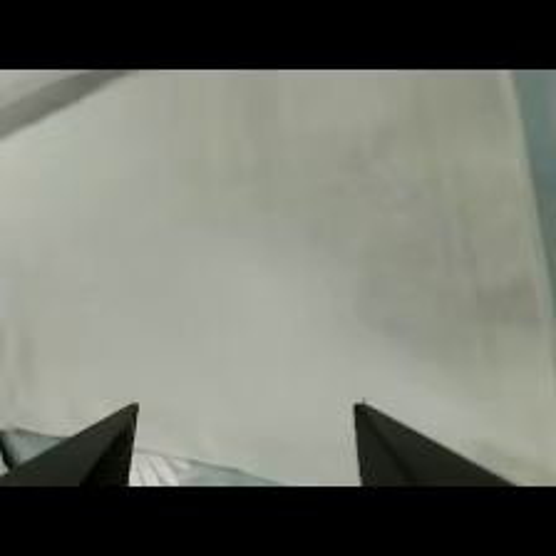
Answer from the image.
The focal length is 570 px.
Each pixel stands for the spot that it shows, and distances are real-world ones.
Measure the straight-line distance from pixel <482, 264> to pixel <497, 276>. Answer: 0.005 metres
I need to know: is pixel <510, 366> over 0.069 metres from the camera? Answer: yep
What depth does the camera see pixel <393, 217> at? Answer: 0.172 metres
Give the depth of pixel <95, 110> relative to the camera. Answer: 0.238 metres
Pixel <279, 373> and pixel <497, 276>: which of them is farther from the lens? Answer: pixel <279, 373>
